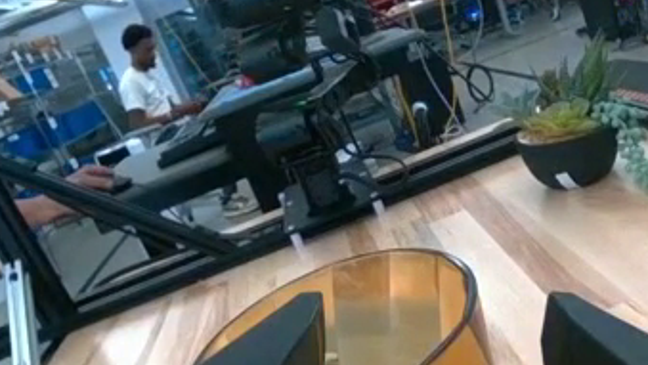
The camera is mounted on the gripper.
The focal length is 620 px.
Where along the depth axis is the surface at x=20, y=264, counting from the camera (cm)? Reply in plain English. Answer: The surface at x=20, y=264 has a depth from the camera of 75.7 centimetres.
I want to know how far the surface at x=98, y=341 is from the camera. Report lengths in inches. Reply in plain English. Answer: The estimated depth of the surface at x=98, y=341 from the camera is 28.1 inches.
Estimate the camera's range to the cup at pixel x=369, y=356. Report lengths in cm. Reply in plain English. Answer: The cup at pixel x=369, y=356 lies at roughly 19.5 centimetres from the camera.
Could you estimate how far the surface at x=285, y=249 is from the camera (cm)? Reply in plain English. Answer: Along the camera's viewing axis, the surface at x=285, y=249 is 76.0 centimetres out.
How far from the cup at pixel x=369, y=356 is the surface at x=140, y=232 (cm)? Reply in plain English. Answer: In the real scene, the surface at x=140, y=232 and the cup at pixel x=369, y=356 are separated by 64.9 centimetres, point to point.
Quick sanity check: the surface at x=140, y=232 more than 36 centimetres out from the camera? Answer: Yes.
